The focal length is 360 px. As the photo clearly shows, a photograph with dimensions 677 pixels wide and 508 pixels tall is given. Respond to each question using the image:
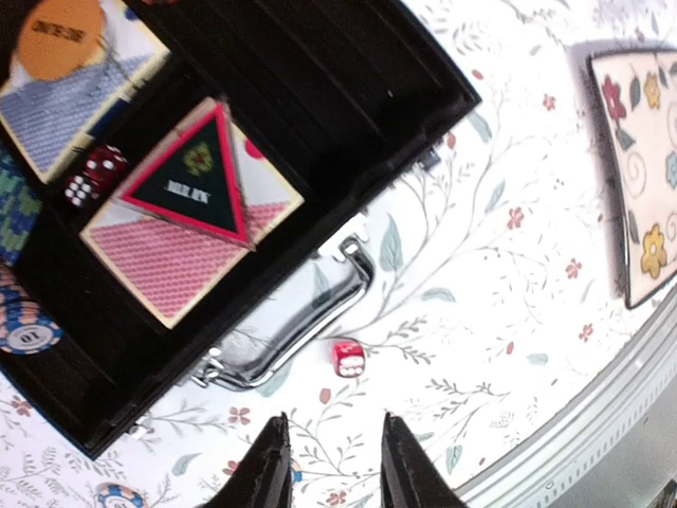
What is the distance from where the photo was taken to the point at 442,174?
0.654 ft

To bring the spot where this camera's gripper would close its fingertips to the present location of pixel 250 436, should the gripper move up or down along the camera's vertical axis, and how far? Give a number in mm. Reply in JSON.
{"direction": "down", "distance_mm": 66}

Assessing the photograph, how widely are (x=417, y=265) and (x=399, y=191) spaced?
44 mm

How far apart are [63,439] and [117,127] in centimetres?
21.2

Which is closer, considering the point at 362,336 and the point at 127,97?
the point at 127,97

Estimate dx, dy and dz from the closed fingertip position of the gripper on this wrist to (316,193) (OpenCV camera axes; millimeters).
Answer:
(-9, -77, 70)

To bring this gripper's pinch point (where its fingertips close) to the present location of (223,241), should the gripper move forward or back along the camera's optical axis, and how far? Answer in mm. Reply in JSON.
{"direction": "forward", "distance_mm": 64}

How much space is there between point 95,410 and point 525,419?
0.308 metres

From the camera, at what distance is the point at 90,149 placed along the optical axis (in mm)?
145

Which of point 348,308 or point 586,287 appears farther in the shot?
point 586,287

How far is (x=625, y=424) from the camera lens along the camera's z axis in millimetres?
285

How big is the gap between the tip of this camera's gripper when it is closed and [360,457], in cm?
15.6

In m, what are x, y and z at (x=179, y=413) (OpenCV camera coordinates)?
(-0.095, 0.100, 0.191)

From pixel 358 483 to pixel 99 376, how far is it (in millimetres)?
187

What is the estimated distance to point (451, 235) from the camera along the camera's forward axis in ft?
0.676

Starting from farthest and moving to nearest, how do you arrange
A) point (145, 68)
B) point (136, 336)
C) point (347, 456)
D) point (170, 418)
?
1. point (347, 456)
2. point (170, 418)
3. point (136, 336)
4. point (145, 68)

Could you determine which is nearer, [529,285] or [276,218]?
[276,218]

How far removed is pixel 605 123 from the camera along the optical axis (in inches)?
7.93

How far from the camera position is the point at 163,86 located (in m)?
0.148

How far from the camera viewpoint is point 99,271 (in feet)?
0.486

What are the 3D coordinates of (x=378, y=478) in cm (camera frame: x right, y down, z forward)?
(3.1, 16.8, 22.5)

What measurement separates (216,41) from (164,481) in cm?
27.4

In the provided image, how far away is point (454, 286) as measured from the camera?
211mm

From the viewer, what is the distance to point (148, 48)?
0.449 feet

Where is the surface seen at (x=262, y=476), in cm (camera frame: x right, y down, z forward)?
(-1.5, 4.7, 6.3)

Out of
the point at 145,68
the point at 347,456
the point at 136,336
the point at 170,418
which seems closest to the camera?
the point at 145,68

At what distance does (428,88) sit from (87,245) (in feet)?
0.614
